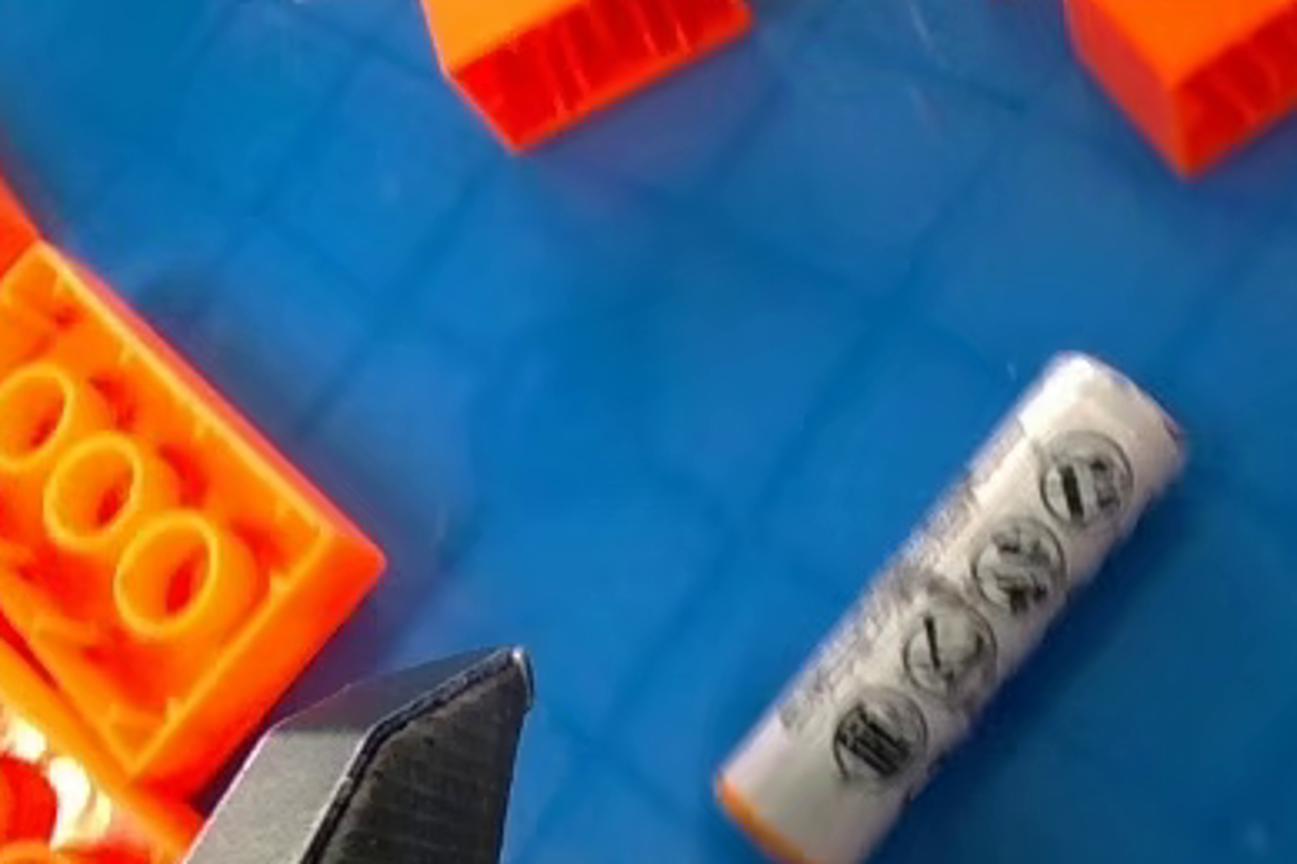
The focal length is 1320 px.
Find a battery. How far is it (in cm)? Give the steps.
Pixel: (895, 688)
Endpoints: (764, 850), (1139, 389)
Size in the image = sqrt((1139 - 764)**2 + (850 - 389)**2) = 594 px
Physical size ~ 4.9 cm
Distance from the camera = focal length * physical size / size in the image = 1320 * 4.9 / 594 = 10.9 cm
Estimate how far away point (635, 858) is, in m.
0.12
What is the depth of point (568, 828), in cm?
12.2
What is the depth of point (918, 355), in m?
0.13
